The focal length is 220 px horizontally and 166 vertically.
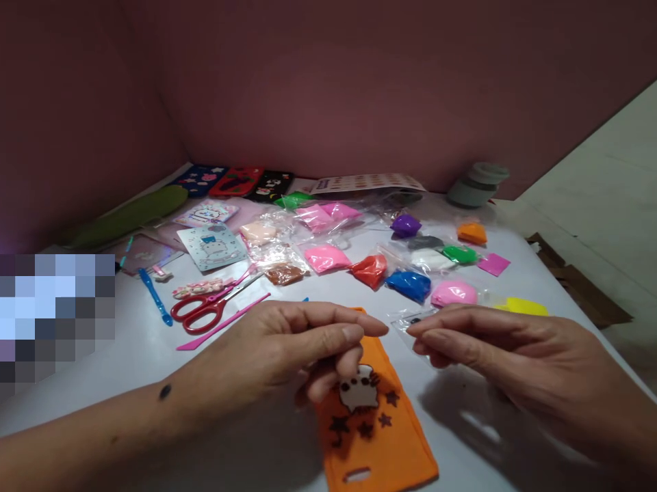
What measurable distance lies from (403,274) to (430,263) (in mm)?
51

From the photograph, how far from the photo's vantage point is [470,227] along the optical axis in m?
0.375

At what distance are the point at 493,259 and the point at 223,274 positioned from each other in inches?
15.66

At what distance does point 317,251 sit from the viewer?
0.314 metres

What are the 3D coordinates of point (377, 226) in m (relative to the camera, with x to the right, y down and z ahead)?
(0.087, -0.047, 0.387)

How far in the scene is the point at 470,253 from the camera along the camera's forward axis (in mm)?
342

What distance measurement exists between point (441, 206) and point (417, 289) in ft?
0.941

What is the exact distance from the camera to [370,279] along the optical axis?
274mm

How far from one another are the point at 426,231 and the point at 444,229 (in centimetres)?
3.5

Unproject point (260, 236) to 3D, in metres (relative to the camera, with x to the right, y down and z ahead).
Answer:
(-0.100, -0.019, 0.319)

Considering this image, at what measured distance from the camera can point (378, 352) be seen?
0.207 m

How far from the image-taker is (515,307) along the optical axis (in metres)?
0.266

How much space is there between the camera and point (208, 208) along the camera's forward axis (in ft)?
1.141

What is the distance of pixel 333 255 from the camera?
0.309 meters

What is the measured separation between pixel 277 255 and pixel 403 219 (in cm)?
22.0

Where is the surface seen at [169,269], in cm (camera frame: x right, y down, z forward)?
(-19.6, 3.9, 26.4)

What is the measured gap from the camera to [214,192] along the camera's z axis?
1.315ft
